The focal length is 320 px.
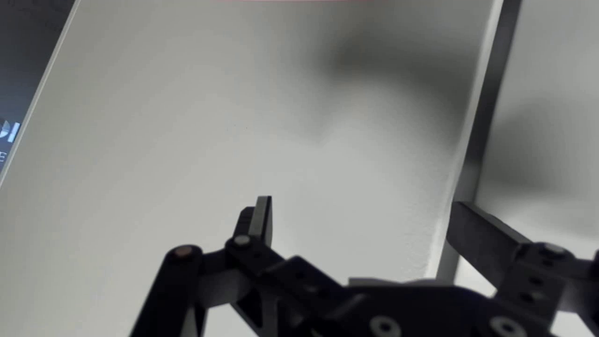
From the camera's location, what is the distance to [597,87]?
0.16 m

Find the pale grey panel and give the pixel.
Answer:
(207, 113)
